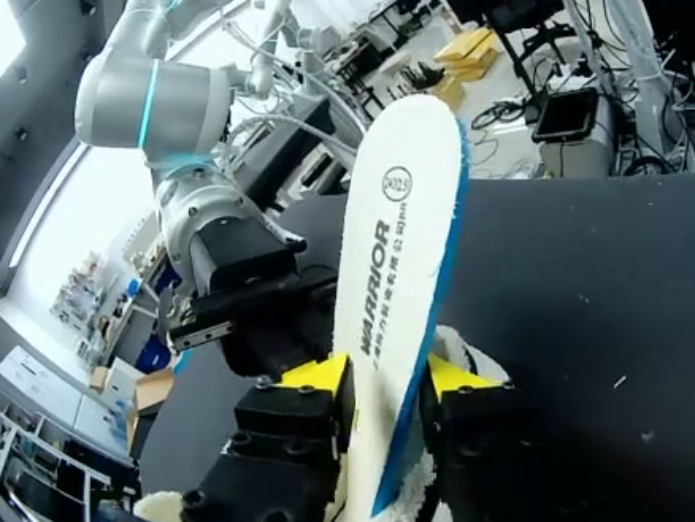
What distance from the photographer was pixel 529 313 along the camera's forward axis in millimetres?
182

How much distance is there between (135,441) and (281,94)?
1.989m

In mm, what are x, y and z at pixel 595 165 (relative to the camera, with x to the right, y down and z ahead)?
(720, -271, 755)

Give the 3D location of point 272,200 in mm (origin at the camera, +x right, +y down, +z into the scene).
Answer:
(-305, -237, 1310)

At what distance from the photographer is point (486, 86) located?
2.012 meters

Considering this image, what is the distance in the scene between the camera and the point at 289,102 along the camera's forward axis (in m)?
1.944

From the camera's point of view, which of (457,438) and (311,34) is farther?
(311,34)

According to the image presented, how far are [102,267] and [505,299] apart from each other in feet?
17.273

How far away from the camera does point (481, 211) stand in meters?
0.263

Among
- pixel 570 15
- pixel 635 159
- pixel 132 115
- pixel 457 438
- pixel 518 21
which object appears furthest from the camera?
pixel 518 21

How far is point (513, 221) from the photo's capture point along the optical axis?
0.231 metres

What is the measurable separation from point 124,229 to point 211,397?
476.7cm

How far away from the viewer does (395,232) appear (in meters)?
0.102

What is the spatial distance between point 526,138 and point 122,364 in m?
3.962

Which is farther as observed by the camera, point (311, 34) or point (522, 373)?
point (311, 34)

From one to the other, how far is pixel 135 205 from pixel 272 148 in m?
3.821

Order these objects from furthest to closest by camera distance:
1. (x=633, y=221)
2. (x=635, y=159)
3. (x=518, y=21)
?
(x=518, y=21) → (x=635, y=159) → (x=633, y=221)

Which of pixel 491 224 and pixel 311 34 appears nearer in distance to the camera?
pixel 491 224

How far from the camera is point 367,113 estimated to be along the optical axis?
2.106 metres

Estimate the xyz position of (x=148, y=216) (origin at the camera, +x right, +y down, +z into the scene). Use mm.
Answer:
(-2888, -575, 4197)

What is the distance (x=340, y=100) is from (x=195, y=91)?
67.37 inches

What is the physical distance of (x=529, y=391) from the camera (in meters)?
0.155

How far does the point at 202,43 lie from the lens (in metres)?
3.894
